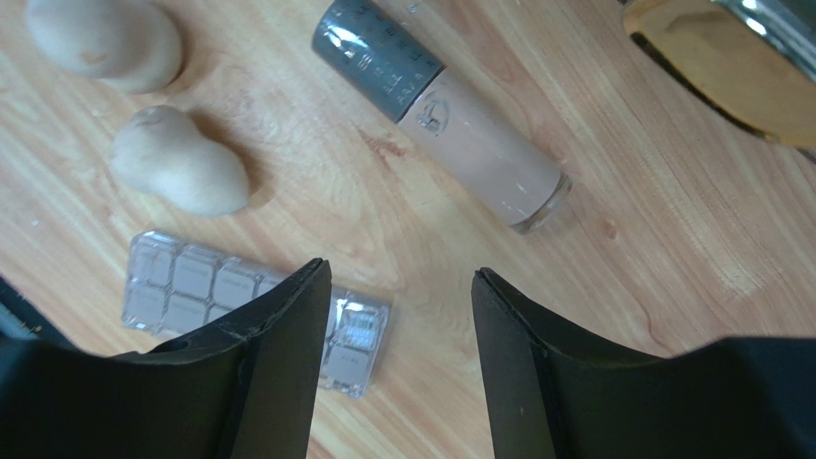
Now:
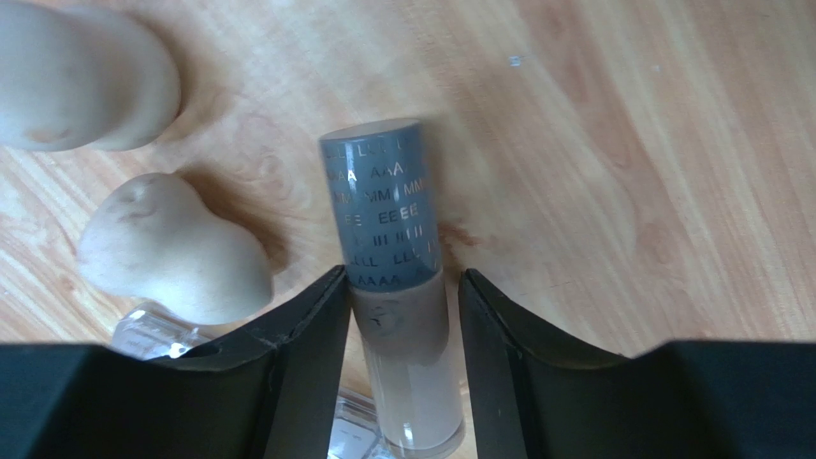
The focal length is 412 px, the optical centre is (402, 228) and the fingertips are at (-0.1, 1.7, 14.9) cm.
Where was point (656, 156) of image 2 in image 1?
[533, 69]
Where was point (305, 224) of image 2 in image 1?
[274, 147]
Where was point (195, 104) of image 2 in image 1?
[193, 63]
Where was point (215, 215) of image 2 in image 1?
[207, 137]
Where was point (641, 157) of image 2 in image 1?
[520, 71]
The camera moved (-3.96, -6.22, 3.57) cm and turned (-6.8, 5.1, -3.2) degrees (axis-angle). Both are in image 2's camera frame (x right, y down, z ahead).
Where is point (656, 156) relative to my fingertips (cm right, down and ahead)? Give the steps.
Same point in image 1: (533, 69)
Lens distortion: small
Without the rotation = (533, 69) rotated by (6.8, -5.1, 3.2) degrees = (510, 22)
Shift in x = 510 - 656 = -146 px
Pixels from centre = 510 - 402 = 108 px
Depth = (focal length * move right - pixels from centre * move ahead) / shift = (412 * (-3.96) - 108 * 3.57) / (-146) = (-1631.52 - 385.56) / (-146) = -2017.08 / (-146) = 13.8 cm
Right of the camera = (x - centre x) * depth / focal length = (656 - 402) * 13.8 / 412 = 8.5 cm
Down from the camera = (y - centre y) * depth / focal length = (156 - 228) * 13.8 / 412 = -2.4 cm
From the fingertips = (right, down, depth) - fingertips = (8.5, -2.4, 13.8) - (-0.1, 1.7, 14.9) = (8.6, -4.1, -1.1) cm
Is that point where the fingertips would close? no
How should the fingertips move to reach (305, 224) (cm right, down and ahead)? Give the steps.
Same point in image 1: (274, 147)
Lens distortion: small
Without the rotation = (274, 147) rotated by (6.8, -5.1, 3.2) degrees = (234, 82)
Shift in y = 82 - 224 = -142 px
Pixels from centre = 82 - 228 = -146 px
Depth = (focal length * move down - pixels from centre * move ahead) / shift = (412 * (-6.22) - (-146) * 3.57) / (-142) = (-2562.64 - (-521.22)) / (-142) = -2041.42 / (-142) = 14.4 cm
Right of the camera = (x - centre x) * depth / focal length = (305 - 402) * 14.4 / 412 = -3.4 cm
Down from the camera = (y - centre y) * depth / focal length = (224 - 228) * 14.4 / 412 = -0.1 cm
From the fingertips = (right, down, depth) - fingertips = (-3.4, -0.1, 14.4) - (-0.1, 1.7, 14.9) = (-3.3, -1.8, -0.5) cm
Is that point where the fingertips would close? maybe
